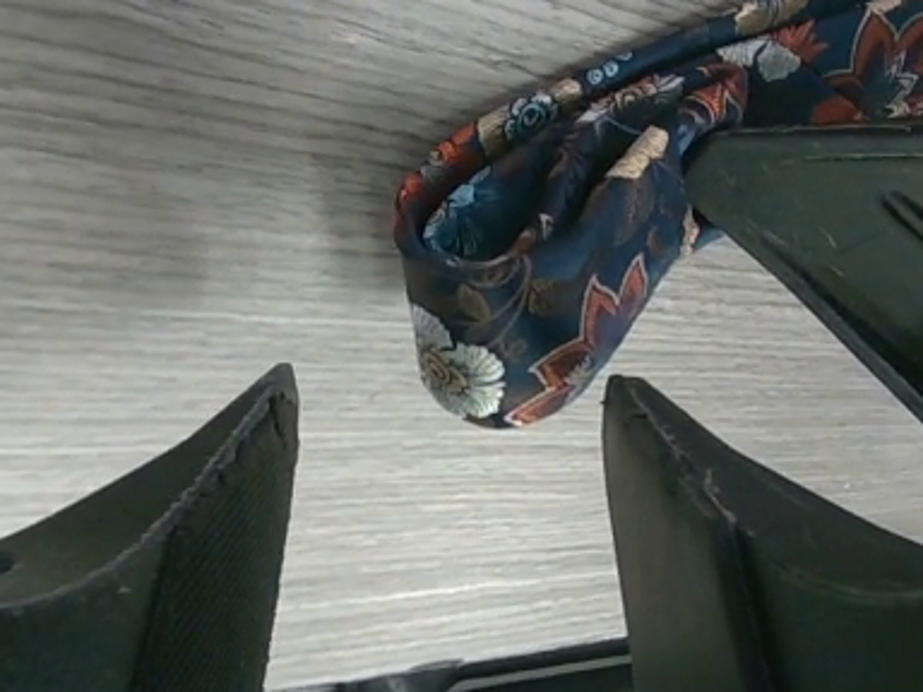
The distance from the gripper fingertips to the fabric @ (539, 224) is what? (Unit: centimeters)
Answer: 2.9
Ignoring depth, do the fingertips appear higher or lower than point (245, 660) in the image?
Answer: higher
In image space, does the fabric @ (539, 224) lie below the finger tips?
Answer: no
